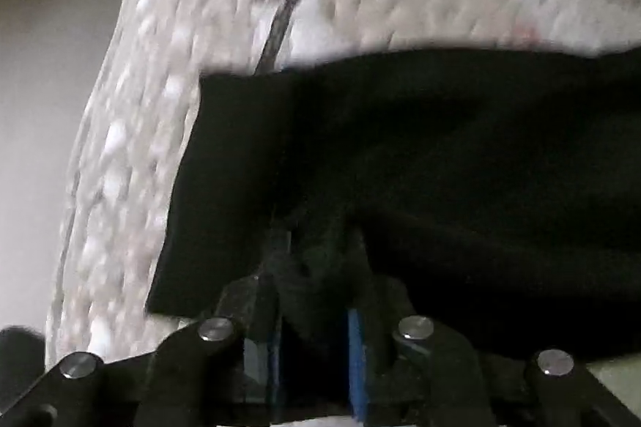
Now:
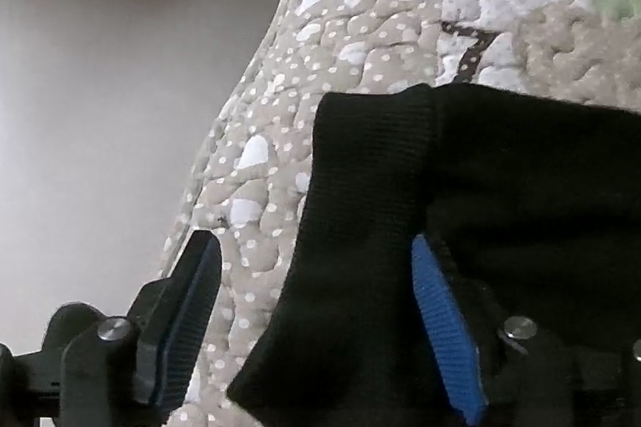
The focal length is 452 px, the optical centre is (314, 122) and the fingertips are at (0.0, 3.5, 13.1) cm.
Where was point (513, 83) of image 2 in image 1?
[323, 32]
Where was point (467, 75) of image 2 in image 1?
[280, 32]
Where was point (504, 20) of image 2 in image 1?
out of view
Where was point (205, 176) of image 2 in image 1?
[81, 165]
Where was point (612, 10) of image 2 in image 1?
out of view
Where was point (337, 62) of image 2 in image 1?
[171, 44]
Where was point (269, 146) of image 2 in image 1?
[126, 126]
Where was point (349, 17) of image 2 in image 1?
[177, 3]
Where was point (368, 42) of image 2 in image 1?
[194, 21]
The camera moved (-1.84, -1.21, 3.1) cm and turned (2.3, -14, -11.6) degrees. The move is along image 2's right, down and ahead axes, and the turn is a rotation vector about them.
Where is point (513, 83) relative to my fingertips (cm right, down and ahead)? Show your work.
Match in image 1: (323, 32)
Lens distortion: too large to triangulate
Depth ≈ 16.7 cm
Right of the camera ≈ 7.9 cm
Down from the camera ≈ -1.6 cm
From the fingertips = (right, down, depth) - fingertips = (7.9, -1.6, 16.7) - (0.0, 3.5, 13.1) = (7.9, -5.1, 3.6) cm
Would the fingertips close on that exact spot? no
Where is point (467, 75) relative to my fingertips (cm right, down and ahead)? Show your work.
Match in image 1: (280, 32)
Lens distortion: too large to triangulate
Depth ≈ 16.9 cm
Right of the camera ≈ 6.0 cm
Down from the camera ≈ -1.9 cm
From the fingertips = (right, down, depth) - fingertips = (6.0, -1.9, 16.9) - (0.0, 3.5, 13.1) = (6.0, -5.4, 3.8) cm
Would the fingertips close on that exact spot? no
